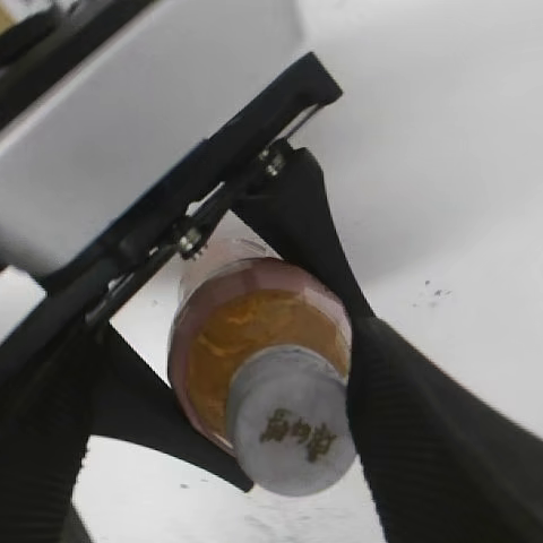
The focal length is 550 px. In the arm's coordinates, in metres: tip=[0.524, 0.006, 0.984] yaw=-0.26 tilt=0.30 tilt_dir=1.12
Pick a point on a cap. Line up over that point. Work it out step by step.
Cap: pixel (294, 432)
Going straight down, the gripper lands at: (216, 333)
Gap right in the picture: about 0.015 m
Gap up in the picture: about -0.014 m
Picture right, in the arm's axes = (cos(yaw), sin(yaw)) = (cos(-0.26), sin(-0.26)) = (0.966, -0.257)
Picture up, in the arm's axes = (-sin(yaw), cos(yaw)) = (0.257, 0.966)
Move = gap right * picture right + gap up * picture up = 0.015 * (0.966, -0.257) + (-0.014) * (0.257, 0.966) = (0.011, -0.017) m
New position = tip + move = (0.524, 0.006) + (0.011, -0.017) = (0.535, -0.011) m
Distance to move = sqrt(0.011^2 + (-0.017)^2) = 0.02025 m
Lined up to begin with (within 0.02 m)? 0.02025 >= 0.02, so no
